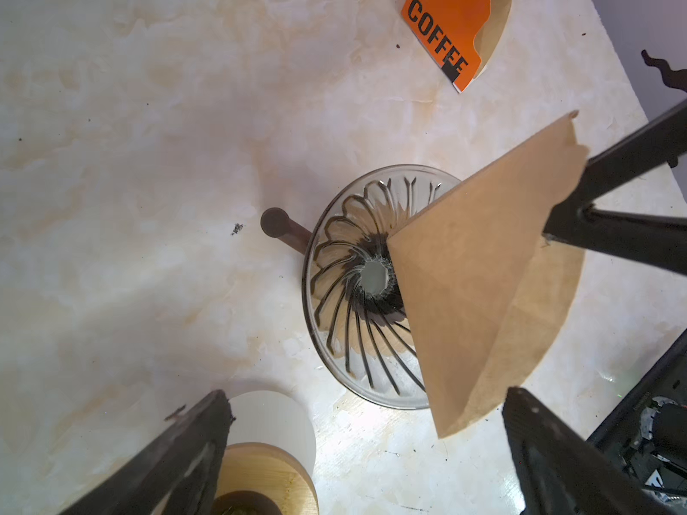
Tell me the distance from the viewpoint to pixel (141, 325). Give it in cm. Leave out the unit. 26.6
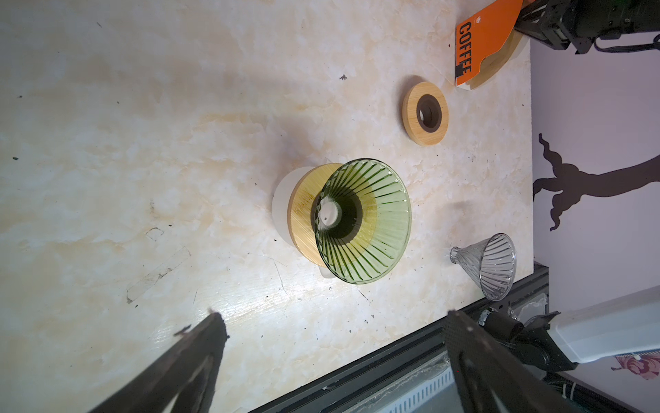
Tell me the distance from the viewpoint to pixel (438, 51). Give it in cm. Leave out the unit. 44.1
